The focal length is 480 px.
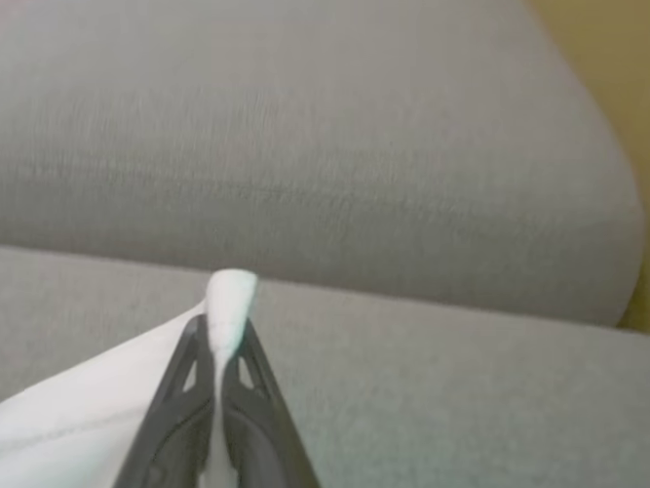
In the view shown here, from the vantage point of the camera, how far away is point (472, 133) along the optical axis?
14.52 inches

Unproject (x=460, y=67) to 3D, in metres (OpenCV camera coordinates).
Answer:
(0.103, -0.137, 0.425)

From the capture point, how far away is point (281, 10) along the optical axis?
443mm

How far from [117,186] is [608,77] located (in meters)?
0.44

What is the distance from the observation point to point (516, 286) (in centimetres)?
35.5

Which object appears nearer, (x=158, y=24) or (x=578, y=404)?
(x=578, y=404)

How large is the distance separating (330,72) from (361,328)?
239 mm

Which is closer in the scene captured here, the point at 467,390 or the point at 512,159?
the point at 467,390

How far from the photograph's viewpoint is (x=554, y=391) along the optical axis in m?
0.20

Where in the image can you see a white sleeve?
[26, 466]

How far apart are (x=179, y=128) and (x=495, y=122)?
223 millimetres

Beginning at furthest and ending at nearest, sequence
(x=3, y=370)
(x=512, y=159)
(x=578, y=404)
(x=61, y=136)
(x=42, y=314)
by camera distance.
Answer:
1. (x=512, y=159)
2. (x=61, y=136)
3. (x=578, y=404)
4. (x=42, y=314)
5. (x=3, y=370)

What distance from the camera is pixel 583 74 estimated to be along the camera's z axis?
541 millimetres

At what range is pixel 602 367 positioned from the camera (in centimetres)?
22.5

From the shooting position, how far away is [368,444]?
164 millimetres

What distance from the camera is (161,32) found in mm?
395

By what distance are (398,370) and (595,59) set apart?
45.5 centimetres

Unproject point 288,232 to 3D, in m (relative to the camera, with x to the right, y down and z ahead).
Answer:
(-0.024, -0.007, 0.328)
